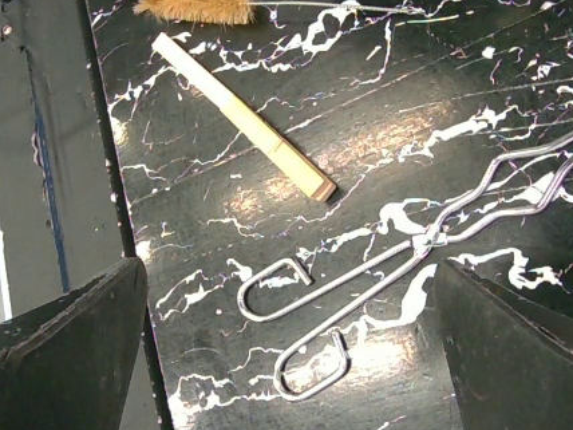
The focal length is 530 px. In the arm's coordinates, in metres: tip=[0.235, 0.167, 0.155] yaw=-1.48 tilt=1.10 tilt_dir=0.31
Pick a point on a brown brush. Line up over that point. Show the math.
Brown brush: at (196, 2)
Where the gripper would land: (403, 286)
Error right in the picture ≈ -0.124 m
Error up in the picture ≈ 0.189 m
Picture right, in the arm's axes = (cos(yaw), sin(yaw)) = (cos(-1.48), sin(-1.48)) = (0.091, -0.996)
Picture up, in the arm's axes = (-sin(yaw), cos(yaw)) = (0.996, 0.091)
Move = error right * picture right + error up * picture up = -0.124 * (0.091, -0.996) + 0.189 * (0.996, 0.091) = (0.177, 0.141) m
New position = tip + move = (0.235, 0.167) + (0.177, 0.141) = (0.412, 0.308) m
Distance to move = sqrt(0.177^2 + 0.141^2) = 0.226 m
Lined up before the move (within 0.02 m)? 0.226 >= 0.02, so no
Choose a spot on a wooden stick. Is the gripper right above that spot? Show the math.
Wooden stick: at (256, 130)
Where the gripper would land: (403, 286)
Error right in the picture ≈ -0.081 m
Error up in the picture ≈ 0.094 m
Picture right, in the arm's axes = (cos(yaw), sin(yaw)) = (cos(-1.48), sin(-1.48)) = (0.091, -0.996)
Picture up, in the arm's axes = (-sin(yaw), cos(yaw)) = (0.996, 0.091)
Move = error right * picture right + error up * picture up = -0.081 * (0.091, -0.996) + 0.094 * (0.996, 0.091) = (0.086, 0.089) m
New position = tip + move = (0.235, 0.167) + (0.086, 0.089) = (0.321, 0.256) m
Distance to move = sqrt(0.086^2 + 0.089^2) = 0.124 m
Lined up (within 0.02 m)? 0.124 >= 0.02, so no
